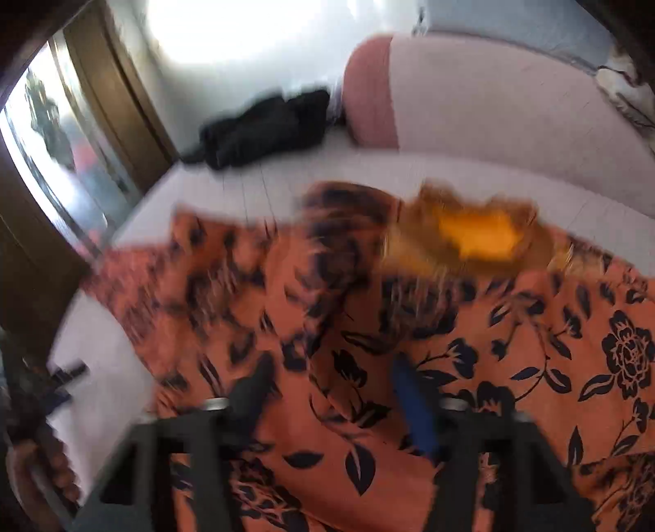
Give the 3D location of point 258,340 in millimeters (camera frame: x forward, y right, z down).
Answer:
(154, -47, 34)

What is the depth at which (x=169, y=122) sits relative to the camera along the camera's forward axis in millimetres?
750

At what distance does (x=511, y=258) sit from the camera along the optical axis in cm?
14.2

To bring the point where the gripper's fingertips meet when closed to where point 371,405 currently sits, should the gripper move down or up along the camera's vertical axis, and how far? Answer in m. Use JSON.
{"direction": "down", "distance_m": 0.024}

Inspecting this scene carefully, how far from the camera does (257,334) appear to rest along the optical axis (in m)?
0.16

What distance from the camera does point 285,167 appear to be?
0.950ft

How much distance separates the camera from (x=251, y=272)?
0.606 feet

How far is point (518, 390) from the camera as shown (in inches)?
3.90

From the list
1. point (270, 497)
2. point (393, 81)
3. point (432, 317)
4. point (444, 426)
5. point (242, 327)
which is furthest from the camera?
point (393, 81)

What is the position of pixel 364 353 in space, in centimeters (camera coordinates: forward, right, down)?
(13.4, 1.8, 3.7)

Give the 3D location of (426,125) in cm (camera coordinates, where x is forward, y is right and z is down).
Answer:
(27.3, 12.7, -21.9)

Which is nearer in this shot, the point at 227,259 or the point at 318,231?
the point at 318,231

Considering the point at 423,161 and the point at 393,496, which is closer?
the point at 393,496

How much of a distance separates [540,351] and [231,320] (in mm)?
201

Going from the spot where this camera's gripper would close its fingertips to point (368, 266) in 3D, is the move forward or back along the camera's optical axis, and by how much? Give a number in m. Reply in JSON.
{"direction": "forward", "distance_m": 0.027}

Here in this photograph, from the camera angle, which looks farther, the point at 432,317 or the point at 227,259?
the point at 227,259

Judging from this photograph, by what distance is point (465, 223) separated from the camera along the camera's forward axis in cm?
16.5

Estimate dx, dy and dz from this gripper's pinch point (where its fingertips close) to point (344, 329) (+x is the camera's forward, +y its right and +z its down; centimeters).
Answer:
(1.0, 0.6, -1.3)

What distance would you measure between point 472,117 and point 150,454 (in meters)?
0.41

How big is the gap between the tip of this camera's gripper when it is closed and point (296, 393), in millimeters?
31

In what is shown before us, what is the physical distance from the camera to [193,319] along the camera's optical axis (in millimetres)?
170

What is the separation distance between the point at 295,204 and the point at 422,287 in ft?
0.49

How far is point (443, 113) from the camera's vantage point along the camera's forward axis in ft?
0.83

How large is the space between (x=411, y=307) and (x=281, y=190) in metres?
0.19

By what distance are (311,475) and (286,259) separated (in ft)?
0.47

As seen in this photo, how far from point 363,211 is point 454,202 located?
7.7 cm

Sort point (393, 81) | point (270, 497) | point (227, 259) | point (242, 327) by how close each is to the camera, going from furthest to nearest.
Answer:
point (393, 81)
point (227, 259)
point (242, 327)
point (270, 497)
